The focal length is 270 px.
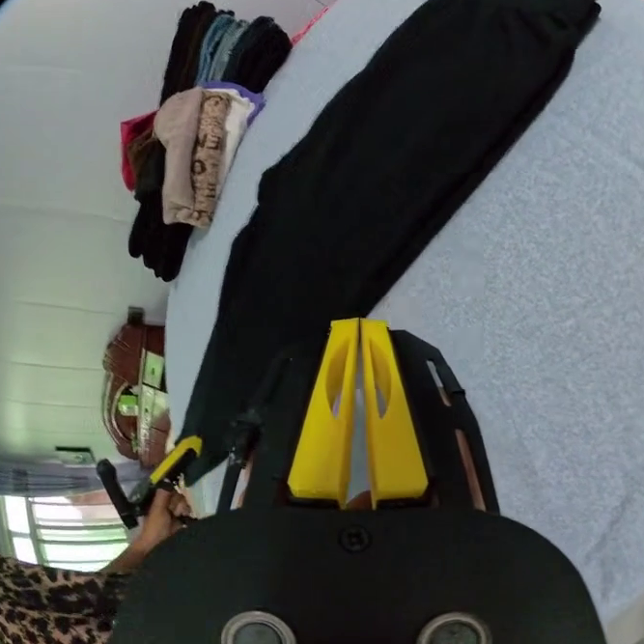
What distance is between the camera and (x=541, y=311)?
5.18 inches

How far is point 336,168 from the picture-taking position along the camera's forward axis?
292 millimetres

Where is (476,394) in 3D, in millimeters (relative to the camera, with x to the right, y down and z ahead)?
(104, 49, 159)

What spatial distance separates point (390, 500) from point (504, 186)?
0.206 m

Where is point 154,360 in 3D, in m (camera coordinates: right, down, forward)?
(-1.148, 0.242, 1.676)

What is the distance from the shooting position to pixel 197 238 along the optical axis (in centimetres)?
83.3

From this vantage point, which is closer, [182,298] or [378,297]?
[378,297]

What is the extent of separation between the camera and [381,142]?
0.794ft

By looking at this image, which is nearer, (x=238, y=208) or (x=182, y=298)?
(x=238, y=208)

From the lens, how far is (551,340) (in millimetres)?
125

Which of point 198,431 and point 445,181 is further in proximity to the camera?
point 198,431

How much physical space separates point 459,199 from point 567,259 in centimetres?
9.4

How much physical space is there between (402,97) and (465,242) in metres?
0.189

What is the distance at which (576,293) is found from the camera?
0.114 meters

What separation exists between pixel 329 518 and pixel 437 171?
24.1 centimetres

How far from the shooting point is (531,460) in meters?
0.123

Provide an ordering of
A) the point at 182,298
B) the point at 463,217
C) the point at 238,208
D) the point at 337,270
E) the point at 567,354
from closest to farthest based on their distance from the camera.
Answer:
the point at 567,354 < the point at 463,217 < the point at 337,270 < the point at 238,208 < the point at 182,298

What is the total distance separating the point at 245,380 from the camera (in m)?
0.412

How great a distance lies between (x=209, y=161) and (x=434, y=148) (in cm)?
62.8

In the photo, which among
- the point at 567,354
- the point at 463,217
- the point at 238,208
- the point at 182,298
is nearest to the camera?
the point at 567,354

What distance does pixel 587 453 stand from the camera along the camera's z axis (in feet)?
0.313

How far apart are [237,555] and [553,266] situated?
0.654 ft

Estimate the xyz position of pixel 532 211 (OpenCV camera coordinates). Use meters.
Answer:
(0.137, -0.077, 0.137)
